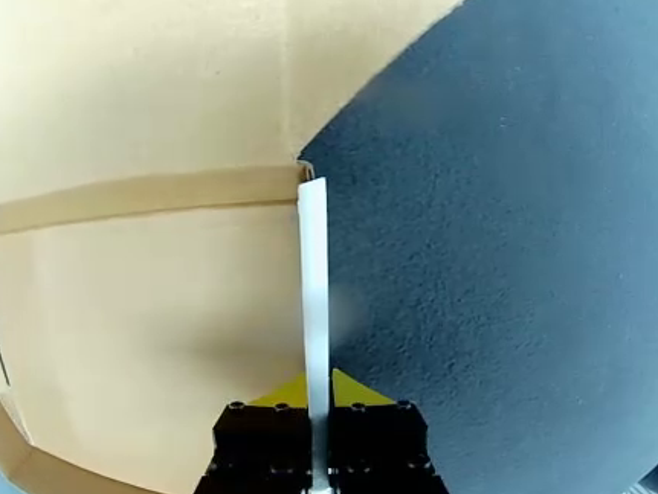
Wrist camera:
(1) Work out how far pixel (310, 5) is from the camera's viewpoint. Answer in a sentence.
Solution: In this image, the depth of pixel (310, 5) is roughly 0.10 meters.
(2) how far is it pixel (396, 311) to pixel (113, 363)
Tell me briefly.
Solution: Straight-line distance, pixel (396, 311) to pixel (113, 363): 0.12 meters.
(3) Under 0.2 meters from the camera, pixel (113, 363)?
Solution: Yes
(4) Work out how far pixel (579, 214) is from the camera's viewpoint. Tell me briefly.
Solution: Along the camera's viewing axis, pixel (579, 214) is 0.11 meters out.
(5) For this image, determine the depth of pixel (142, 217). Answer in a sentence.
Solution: From the look of it, pixel (142, 217) is 0.10 meters from the camera.
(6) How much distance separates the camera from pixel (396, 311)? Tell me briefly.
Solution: The camera is separated from pixel (396, 311) by 0.11 meters.
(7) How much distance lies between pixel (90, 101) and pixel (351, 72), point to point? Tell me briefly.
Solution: Straight-line distance, pixel (90, 101) to pixel (351, 72): 0.11 meters.
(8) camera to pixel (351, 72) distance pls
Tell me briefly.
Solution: The camera is separated from pixel (351, 72) by 0.10 meters.
